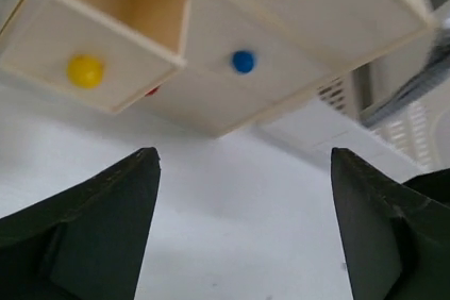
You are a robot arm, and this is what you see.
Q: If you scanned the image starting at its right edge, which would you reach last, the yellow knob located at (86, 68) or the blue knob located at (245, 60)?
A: the yellow knob
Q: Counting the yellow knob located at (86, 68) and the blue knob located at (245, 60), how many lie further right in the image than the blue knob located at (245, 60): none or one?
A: none
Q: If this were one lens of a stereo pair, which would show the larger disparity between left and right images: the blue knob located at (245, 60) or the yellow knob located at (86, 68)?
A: the yellow knob
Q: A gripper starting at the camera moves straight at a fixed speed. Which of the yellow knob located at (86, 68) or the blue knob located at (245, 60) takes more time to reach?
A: the blue knob
